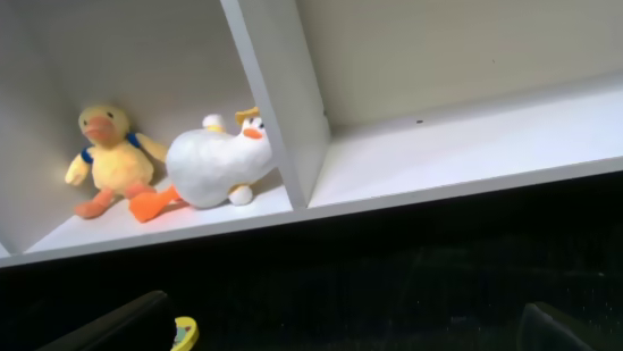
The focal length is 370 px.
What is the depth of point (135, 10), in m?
0.414
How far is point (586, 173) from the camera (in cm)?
28.5
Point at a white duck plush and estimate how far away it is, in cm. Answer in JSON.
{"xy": [218, 161], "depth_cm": 34.0}
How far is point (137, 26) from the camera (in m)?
0.422
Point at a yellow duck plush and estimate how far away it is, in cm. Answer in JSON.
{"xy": [117, 161], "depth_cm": 43.1}
